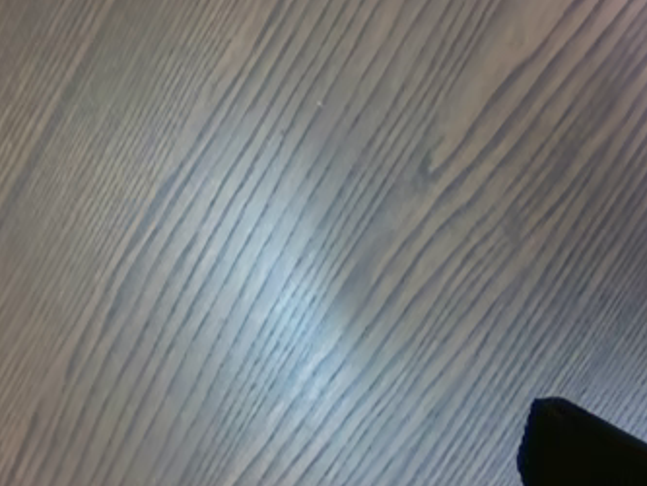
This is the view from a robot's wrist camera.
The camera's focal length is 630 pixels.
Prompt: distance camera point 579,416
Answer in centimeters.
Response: 9.2 cm.

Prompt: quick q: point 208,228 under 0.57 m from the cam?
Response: Yes.

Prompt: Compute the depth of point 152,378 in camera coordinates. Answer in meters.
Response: 0.361 m.

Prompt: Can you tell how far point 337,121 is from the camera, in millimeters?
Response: 345 mm.

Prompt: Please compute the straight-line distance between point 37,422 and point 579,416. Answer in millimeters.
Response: 358 mm.

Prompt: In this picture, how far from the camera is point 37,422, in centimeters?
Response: 37.0 cm.

